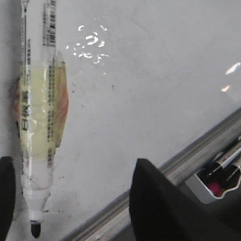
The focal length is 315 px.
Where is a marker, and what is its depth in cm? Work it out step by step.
Pixel: (38, 77)
Endpoints: (20, 95), (57, 96)
Apparent span = √((57 − 20)² + (96 − 95)²) = 37 px
True span ≈ 1.7 cm
Distance = focal length × true span ÷ apparent span = 315 × 1.7 ÷ 37 = 14.5 cm
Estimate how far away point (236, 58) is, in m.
0.26
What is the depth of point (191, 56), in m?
0.22
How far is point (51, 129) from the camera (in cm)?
14.7
